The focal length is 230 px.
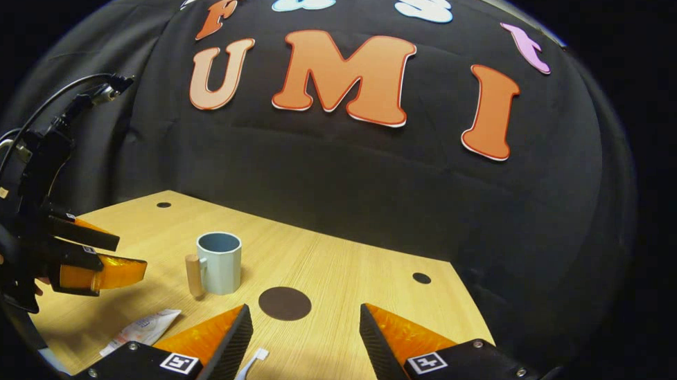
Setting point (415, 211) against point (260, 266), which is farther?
point (415, 211)

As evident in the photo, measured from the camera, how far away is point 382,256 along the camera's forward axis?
550mm

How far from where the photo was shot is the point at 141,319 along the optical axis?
0.503 ft

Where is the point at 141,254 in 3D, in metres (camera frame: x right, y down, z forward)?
(-0.389, 0.136, 0.295)

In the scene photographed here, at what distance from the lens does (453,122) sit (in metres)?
0.471

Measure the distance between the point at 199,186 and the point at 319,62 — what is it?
586 mm

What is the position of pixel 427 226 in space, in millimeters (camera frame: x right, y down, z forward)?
(241, 105, 560)

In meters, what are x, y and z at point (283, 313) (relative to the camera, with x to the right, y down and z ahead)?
(-0.078, 0.209, 0.280)

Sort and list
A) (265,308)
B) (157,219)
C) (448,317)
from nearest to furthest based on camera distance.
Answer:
(265,308) < (448,317) < (157,219)

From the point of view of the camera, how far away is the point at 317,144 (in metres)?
0.551

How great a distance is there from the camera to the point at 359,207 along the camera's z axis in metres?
0.580

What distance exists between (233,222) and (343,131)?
40.4 cm

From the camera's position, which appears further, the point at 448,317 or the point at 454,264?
the point at 454,264

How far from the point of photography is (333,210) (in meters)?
0.596

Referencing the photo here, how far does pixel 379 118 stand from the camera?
0.502 m

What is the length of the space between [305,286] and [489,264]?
0.567 meters

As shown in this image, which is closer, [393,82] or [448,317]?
[448,317]

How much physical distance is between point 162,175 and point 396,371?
2.983ft

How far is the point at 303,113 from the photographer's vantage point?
0.532 metres

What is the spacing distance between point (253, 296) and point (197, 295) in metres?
0.093

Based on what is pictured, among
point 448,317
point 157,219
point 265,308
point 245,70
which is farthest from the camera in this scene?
point 245,70

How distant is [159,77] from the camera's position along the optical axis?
1.745 feet

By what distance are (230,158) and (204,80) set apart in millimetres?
335
